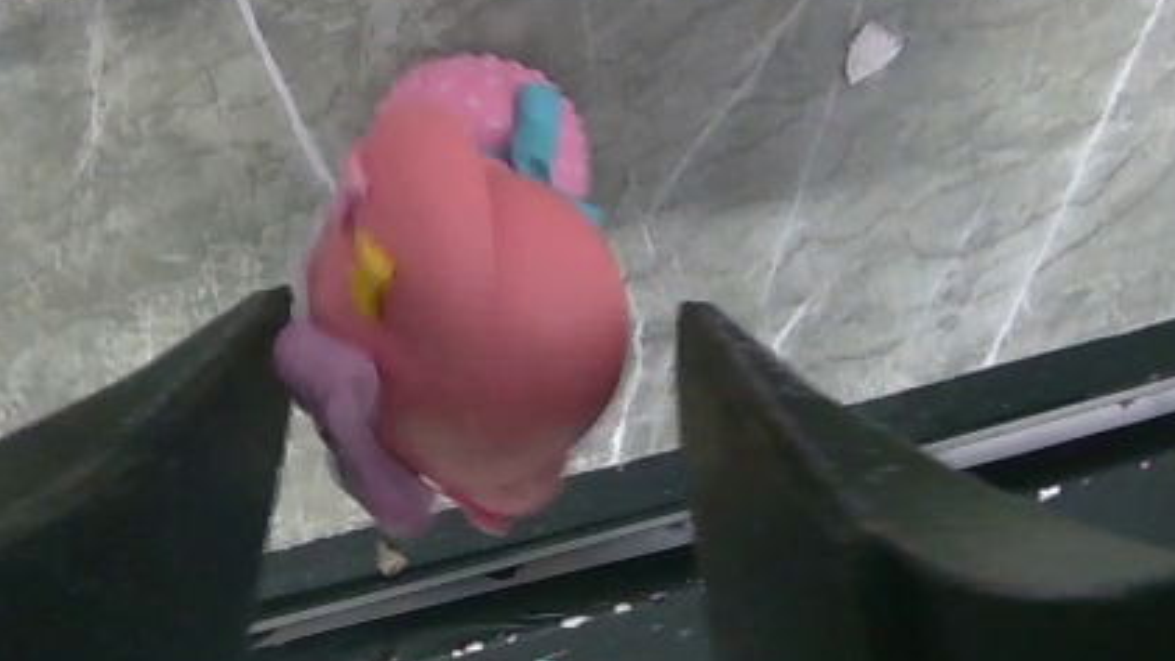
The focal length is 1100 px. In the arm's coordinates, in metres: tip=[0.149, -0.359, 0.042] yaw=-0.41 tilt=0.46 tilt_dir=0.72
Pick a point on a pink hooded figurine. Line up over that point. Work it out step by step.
Pink hooded figurine: pixel (453, 355)
Where the gripper would land: (483, 318)
Error right in the image ~ -0.007 m
Error up in the image ~ 0.012 m, ignoring height (the point only appears below the landing spot because of the viewpoint)
Image right, in the arm's axes = (cos(yaw), sin(yaw)) = (cos(-0.41), sin(-0.41)) = (0.917, -0.399)
Image up, in the arm's axes = (-sin(yaw), cos(yaw)) = (0.399, 0.917)
Move = error right * image right + error up * image up = -0.007 * (0.917, -0.399) + 0.012 * (0.399, 0.917) = (-0.002, 0.014) m
Target = tip + move = (0.149, -0.359) + (-0.002, 0.014) = (0.147, -0.345) m
Distance to move = sqrt((-0.002)**2 + 0.014**2) = 0.014 m
Lined up already (within 0.02 m)? 0.014 < 0.02, so yes
